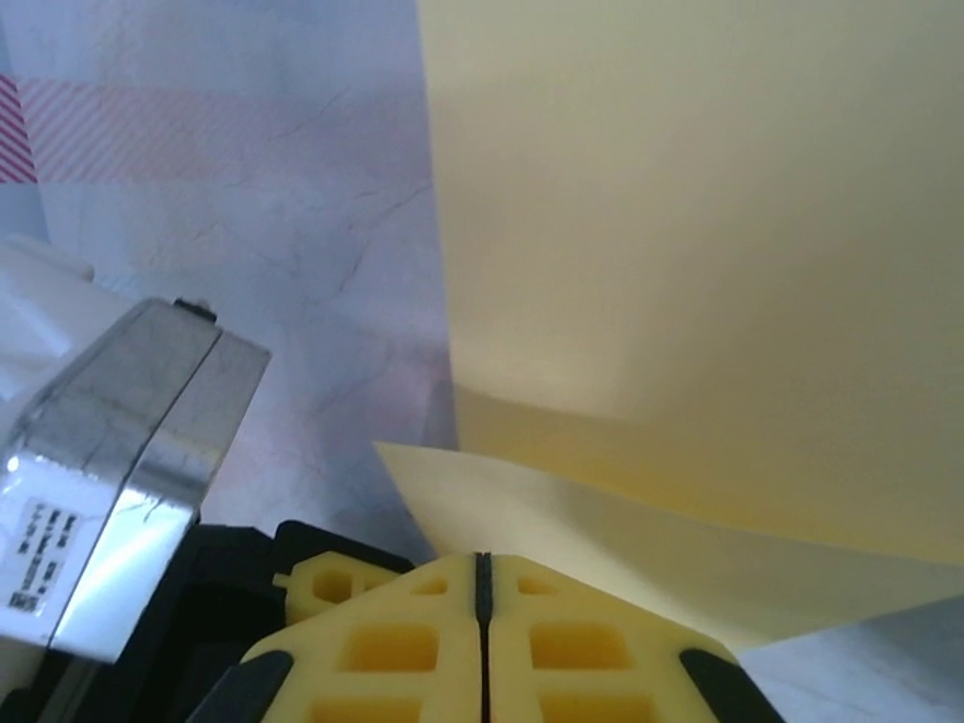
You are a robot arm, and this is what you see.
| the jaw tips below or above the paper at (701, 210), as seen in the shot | below |
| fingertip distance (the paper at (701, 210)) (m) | 0.067 |
